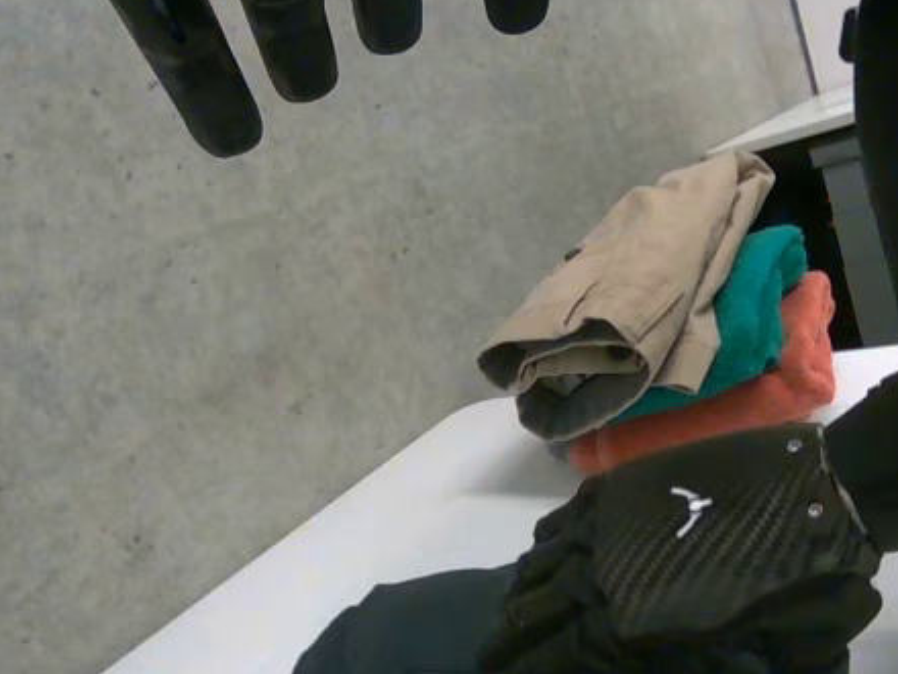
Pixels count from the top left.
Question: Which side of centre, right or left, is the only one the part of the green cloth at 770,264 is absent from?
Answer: Left.

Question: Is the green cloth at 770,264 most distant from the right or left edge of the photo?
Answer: Left.

